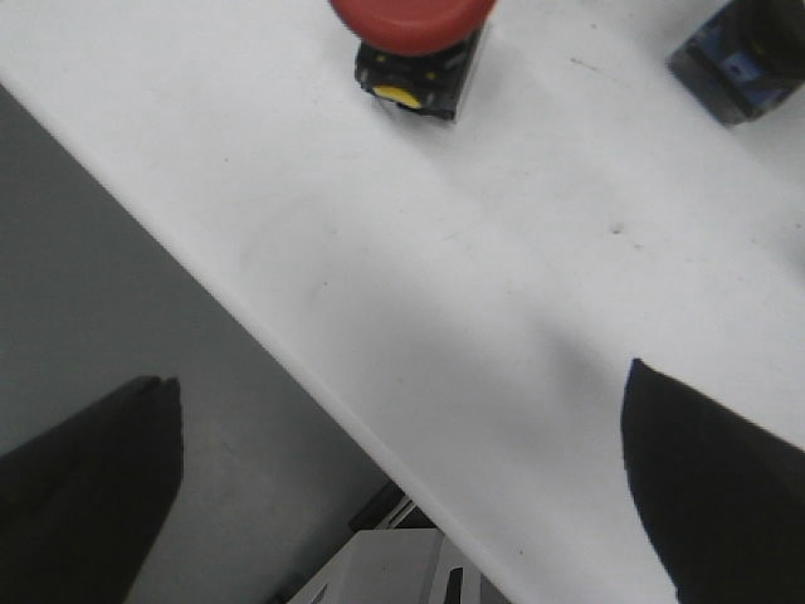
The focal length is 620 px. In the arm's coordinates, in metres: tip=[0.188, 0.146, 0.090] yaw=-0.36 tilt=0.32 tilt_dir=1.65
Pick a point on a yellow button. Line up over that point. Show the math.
Yellow button: at (393, 93)
Spot straight below the gripper: (432, 361)
Error right in the picture ≈ -0.011 m
Error up in the picture ≈ 0.078 m
Picture right, in the arm's axes = (cos(yaw), sin(yaw)) = (cos(-0.36), sin(-0.36)) = (0.936, -0.352)
Picture up, in the arm's axes = (-sin(yaw), cos(yaw)) = (0.352, 0.936)
Move = error right · picture right + error up · picture up = -0.011 · (0.936, -0.352) + 0.078 · (0.352, 0.936) = (0.017, 0.077) m
Target = tip + move = (0.188, 0.146) + (0.017, 0.077) = (0.205, 0.223) m
Length of the move = √(0.017² + 0.077²) = 0.079 m
Lined up already (within 0.02 m)? 0.079 ≥ 0.02, so no
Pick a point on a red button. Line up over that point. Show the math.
Red button: at (409, 28)
Spot straight below the gripper: (432, 361)
Error right in the picture ≈ -0.002 m
Error up in the picture ≈ 0.082 m
Picture right, in the arm's axes = (cos(yaw), sin(yaw)) = (cos(-0.36), sin(-0.36)) = (0.936, -0.352)
Picture up, in the arm's axes = (-sin(yaw), cos(yaw)) = (0.352, 0.936)
Move = error right · picture right + error up · picture up = -0.002 · (0.936, -0.352) + 0.082 · (0.352, 0.936) = (0.027, 0.077) m
Target = tip + move = (0.188, 0.146) + (0.027, 0.077) = (0.215, 0.223) m
Length of the move = √(0.027² + 0.077²) = 0.082 m
Lined up already (within 0.02 m)? 0.082 ≥ 0.02, so no
